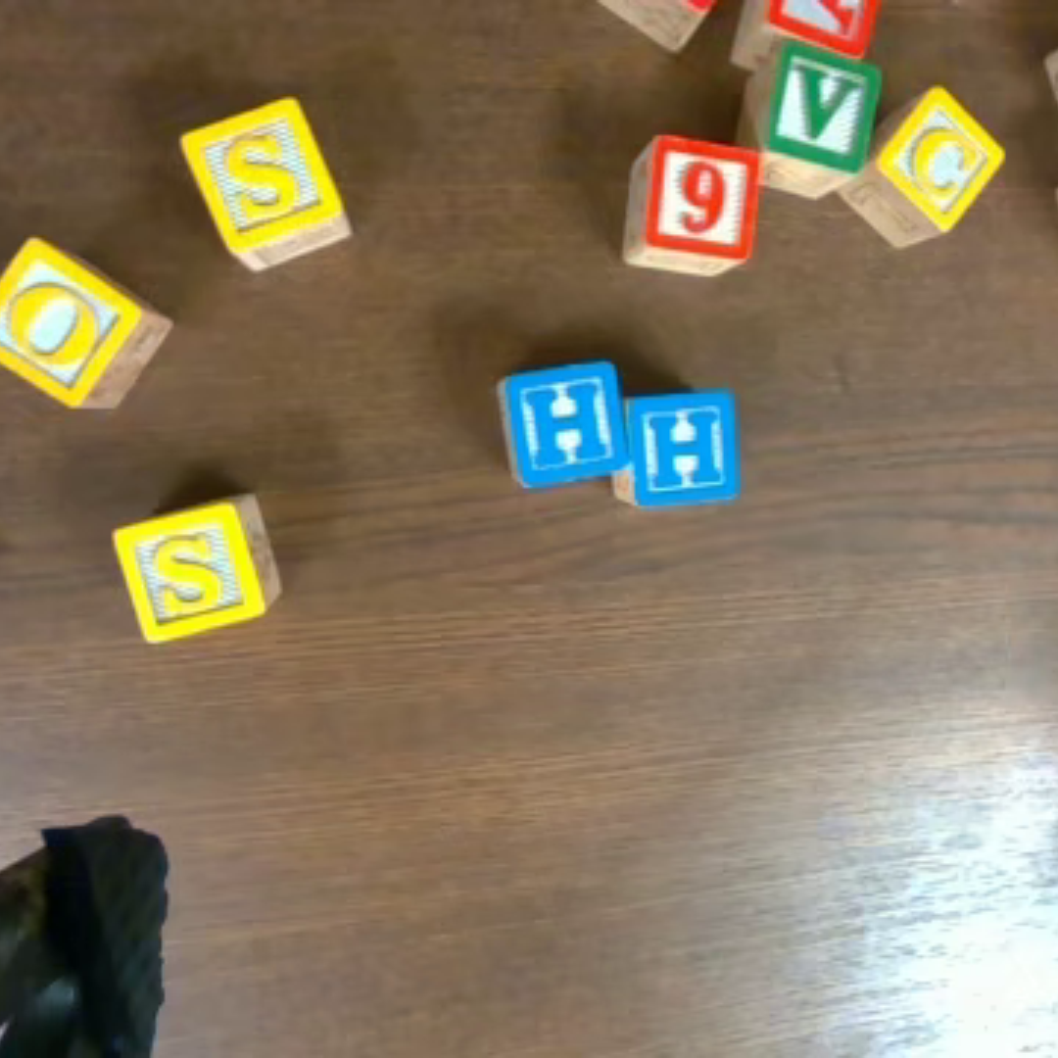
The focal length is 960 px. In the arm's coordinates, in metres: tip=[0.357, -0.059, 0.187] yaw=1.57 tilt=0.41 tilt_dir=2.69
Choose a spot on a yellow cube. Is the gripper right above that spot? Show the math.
Yellow cube: at (63, 327)
Spot straight below the gripper: (502, 584)
Offset right in the image ≈ -0.109 m
Offset up in the image ≈ 0.070 m
Image right, in the arm's axes = (cos(yaw), sin(yaw)) = (cos(1.57), sin(1.57)) = (0.001, 1.000)
Image up, in the arm's axes = (-sin(yaw), cos(yaw)) = (-1.000, 0.001)
Move = offset right · image right + offset up · image up = -0.109 · (0.001, 1.000) + 0.070 · (-1.000, 0.001) = (-0.070, -0.109) m
New position = tip + move = (0.357, -0.059) + (-0.070, -0.109) = (0.287, -0.168) m
Distance to move = √((-0.070)² + (-0.109)²) = 0.130 m
Lined up (within 0.02 m)? 0.130 ≥ 0.02, so no
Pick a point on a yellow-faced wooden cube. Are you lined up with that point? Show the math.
Yellow-faced wooden cube: at (195, 553)
Spot straight below the gripper: (502, 584)
Offset right in the image ≈ -0.080 m
Offset up in the image ≈ 0.013 m
Image right, in the arm's axes = (cos(yaw), sin(yaw)) = (cos(1.57), sin(1.57)) = (0.001, 1.000)
Image up, in the arm's axes = (-sin(yaw), cos(yaw)) = (-1.000, 0.001)
Move = offset right · image right + offset up · image up = -0.080 · (0.001, 1.000) + 0.013 · (-1.000, 0.001) = (-0.013, -0.080) m
New position = tip + move = (0.357, -0.059) + (-0.013, -0.080) = (0.344, -0.139) m
Distance to move = √((-0.013)² + (-0.080)²) = 0.081 m
Lined up (within 0.02 m)? 0.081 ≥ 0.02, so no
